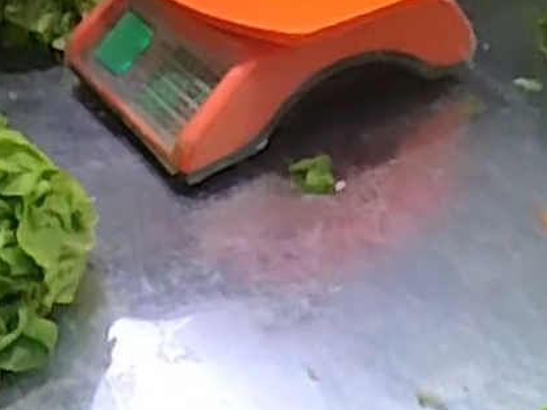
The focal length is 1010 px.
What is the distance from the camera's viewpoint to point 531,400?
60.8 cm

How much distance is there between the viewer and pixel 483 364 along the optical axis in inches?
24.77

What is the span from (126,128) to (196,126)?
0.301ft

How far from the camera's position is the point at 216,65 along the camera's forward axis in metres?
0.805

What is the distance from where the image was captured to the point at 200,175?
31.41 inches

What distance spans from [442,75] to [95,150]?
1.011 ft

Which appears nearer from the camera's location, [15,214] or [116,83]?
[15,214]

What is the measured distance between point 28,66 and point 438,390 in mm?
562

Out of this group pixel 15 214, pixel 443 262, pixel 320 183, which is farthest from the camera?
pixel 320 183

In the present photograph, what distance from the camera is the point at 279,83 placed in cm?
79.9

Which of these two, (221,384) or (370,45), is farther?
(370,45)

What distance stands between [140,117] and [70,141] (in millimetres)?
79

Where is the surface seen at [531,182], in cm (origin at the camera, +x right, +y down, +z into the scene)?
(19.8, -1.8, 77.9)

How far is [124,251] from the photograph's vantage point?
745mm

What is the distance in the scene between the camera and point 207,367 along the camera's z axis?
25.76 inches

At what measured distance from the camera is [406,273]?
0.701 metres

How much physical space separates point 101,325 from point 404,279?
8.15 inches

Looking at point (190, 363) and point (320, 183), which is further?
point (320, 183)

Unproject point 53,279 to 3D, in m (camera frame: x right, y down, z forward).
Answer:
(-0.143, 0.048, 0.661)

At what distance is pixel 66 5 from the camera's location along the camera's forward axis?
970 mm

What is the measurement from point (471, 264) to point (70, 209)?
0.271 m

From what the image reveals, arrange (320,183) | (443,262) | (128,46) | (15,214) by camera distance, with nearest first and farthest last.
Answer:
(15,214)
(443,262)
(320,183)
(128,46)

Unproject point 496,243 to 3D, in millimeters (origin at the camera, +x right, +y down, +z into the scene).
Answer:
(155, 27, 706)
